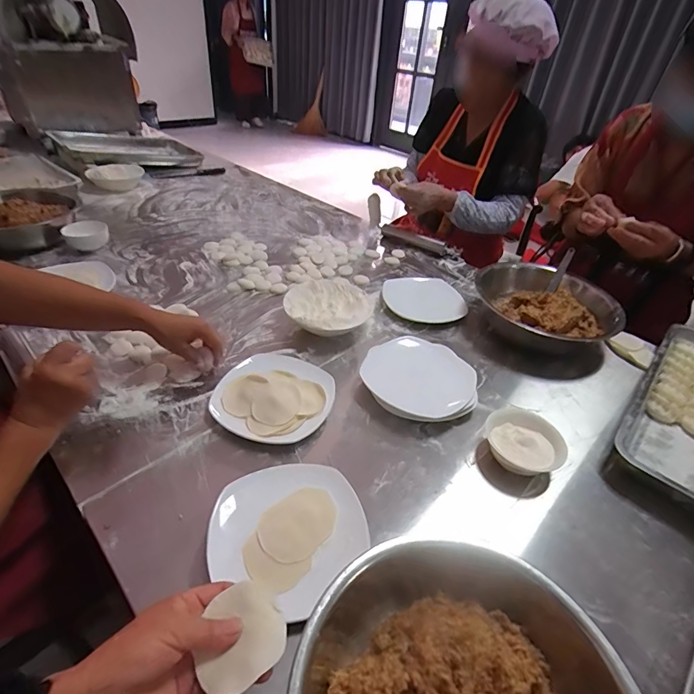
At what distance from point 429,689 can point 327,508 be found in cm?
21.2

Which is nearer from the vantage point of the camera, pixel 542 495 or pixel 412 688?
pixel 412 688

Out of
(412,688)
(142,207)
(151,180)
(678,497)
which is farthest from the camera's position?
(151,180)

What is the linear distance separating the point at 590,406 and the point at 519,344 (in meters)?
0.17

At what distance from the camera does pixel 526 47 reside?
932 millimetres

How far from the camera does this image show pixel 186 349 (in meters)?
0.65

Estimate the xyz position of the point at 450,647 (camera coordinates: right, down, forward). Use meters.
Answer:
(0.088, 0.256, 0.351)

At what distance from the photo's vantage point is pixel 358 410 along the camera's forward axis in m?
0.65

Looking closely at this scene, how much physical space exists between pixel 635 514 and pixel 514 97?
1.02 meters

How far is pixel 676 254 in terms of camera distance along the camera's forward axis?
86.1cm

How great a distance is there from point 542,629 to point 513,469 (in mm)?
216

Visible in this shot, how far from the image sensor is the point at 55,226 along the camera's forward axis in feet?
3.12

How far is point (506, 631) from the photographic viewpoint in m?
0.40

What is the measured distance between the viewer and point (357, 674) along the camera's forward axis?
346 millimetres

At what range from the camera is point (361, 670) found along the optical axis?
34.8 centimetres

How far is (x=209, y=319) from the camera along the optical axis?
80.1 cm

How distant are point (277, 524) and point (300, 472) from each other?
71 millimetres

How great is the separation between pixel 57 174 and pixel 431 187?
1.16m

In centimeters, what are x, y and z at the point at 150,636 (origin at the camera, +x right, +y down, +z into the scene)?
(-14.5, 21.4, 30.3)

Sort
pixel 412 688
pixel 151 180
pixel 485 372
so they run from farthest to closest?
pixel 151 180 > pixel 485 372 > pixel 412 688

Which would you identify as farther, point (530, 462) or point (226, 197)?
point (226, 197)

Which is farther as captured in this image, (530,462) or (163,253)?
(163,253)

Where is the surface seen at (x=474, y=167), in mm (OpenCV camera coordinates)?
(359, -507, 1152)
